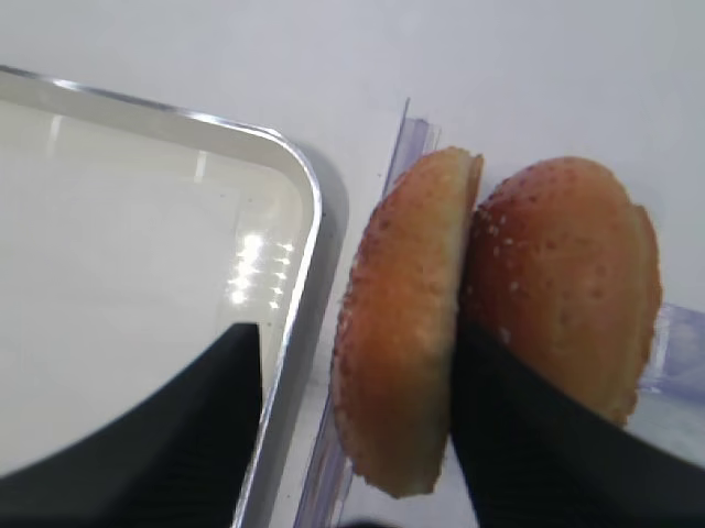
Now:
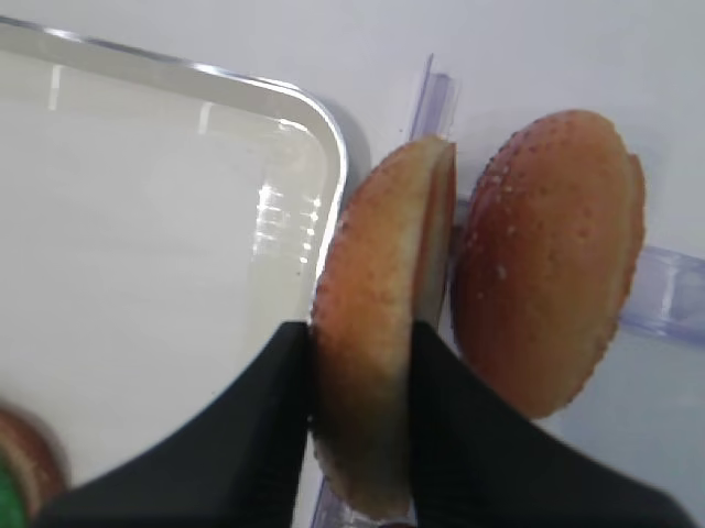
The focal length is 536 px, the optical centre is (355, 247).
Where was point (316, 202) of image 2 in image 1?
[289, 247]
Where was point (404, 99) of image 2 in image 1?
[382, 144]
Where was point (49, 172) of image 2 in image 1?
[11, 214]
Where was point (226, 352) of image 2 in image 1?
hidden
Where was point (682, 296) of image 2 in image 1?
[675, 350]
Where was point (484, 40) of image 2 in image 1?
[462, 86]
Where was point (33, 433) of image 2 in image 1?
out of view
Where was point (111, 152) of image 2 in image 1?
[77, 194]
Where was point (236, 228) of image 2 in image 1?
[205, 274]
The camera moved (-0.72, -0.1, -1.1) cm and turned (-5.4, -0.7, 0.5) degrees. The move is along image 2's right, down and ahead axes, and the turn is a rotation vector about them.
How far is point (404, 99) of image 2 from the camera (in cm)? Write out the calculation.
Same point in image 1: (382, 144)
Lens distortion: small
Without the rotation = (382, 144) rotated by (5.4, 0.7, -0.5) degrees = (388, 90)
Shift in x = 388 - 404 = -16 px
Pixels from centre = 388 - 355 = 33 px
Depth = (focal length * move right - pixels from centre * move ahead) / shift = (536 * (-0.72) - 33 * (-1.1)) / (-16) = (-385.92 - (-36.3)) / (-16) = -349.62 / (-16) = 21.9 cm
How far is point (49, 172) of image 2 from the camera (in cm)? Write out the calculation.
Same point in image 1: (11, 214)
Lens distortion: small
Without the rotation = (11, 214) rotated by (5.4, 0.7, -0.5) degrees = (16, 166)
Shift in x = 16 - 49 = -33 px
Pixels from centre = 16 - 355 = -339 px
Depth = (focal length * move right - pixels from centre * move ahead) / shift = (536 * (-0.72) - (-339) * (-1.1)) / (-33) = (-385.92 - 372.9) / (-33) = -758.82 / (-33) = 23.0 cm
